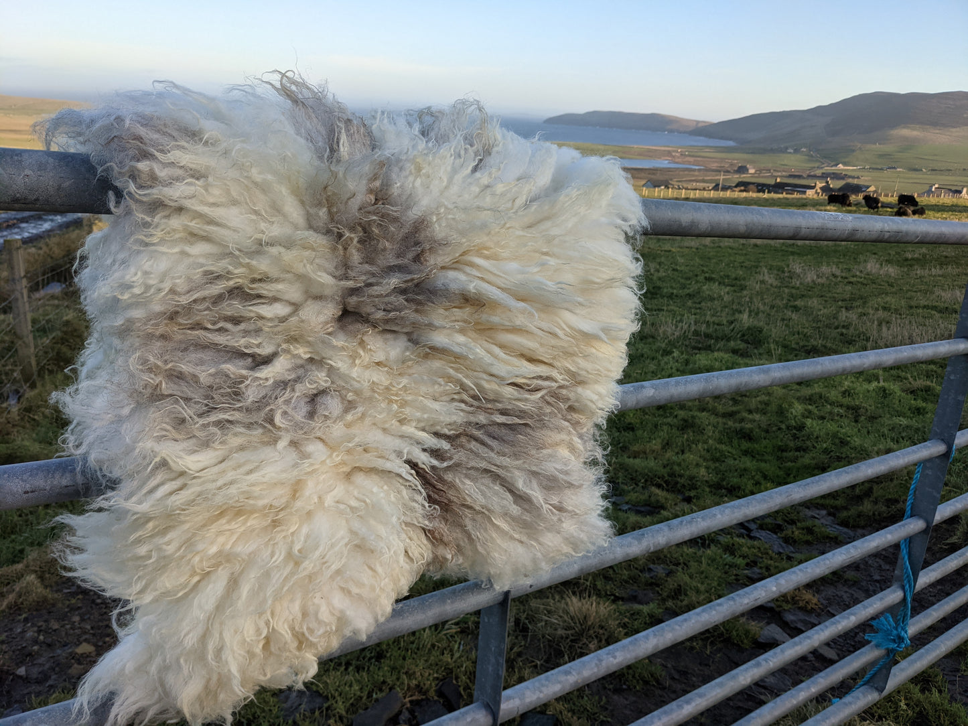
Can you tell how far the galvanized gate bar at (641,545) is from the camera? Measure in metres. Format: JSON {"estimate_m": 1.206}
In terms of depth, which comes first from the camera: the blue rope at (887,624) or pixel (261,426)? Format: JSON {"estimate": "pixel (261,426)"}
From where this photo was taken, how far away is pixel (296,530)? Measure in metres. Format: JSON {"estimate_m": 0.840}
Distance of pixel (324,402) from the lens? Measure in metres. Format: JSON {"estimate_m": 0.851}
